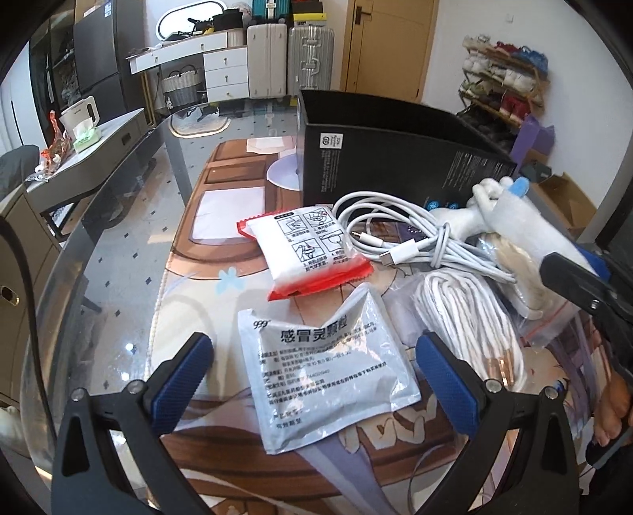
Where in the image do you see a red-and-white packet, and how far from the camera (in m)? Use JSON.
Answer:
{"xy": [313, 250], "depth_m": 0.128}

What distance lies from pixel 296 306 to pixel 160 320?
0.08 m

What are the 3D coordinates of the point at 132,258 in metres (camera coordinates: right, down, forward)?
(-0.142, -0.004, 0.150)

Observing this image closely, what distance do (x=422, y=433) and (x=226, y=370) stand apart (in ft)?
0.34

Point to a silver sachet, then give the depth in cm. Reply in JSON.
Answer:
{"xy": [321, 365], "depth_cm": 10.6}

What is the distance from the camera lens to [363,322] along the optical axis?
0.12 m

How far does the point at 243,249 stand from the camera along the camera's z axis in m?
0.16

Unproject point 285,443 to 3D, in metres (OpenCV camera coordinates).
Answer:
(-0.013, 0.078, 0.084)

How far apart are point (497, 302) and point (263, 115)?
43.4 cm

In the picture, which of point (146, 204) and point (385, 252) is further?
point (146, 204)

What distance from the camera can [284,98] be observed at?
17.89 inches

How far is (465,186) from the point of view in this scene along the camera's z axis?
156 millimetres

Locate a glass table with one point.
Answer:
(119, 277)

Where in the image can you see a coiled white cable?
(400, 234)

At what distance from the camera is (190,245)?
6.11 inches

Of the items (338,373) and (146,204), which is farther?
(146,204)

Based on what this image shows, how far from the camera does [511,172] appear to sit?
0.14 m

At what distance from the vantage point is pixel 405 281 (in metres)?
0.15

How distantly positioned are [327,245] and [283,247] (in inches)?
0.93

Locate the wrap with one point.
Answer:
(530, 230)

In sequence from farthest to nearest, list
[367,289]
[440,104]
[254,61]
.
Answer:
[440,104]
[254,61]
[367,289]

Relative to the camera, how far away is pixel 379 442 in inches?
3.48
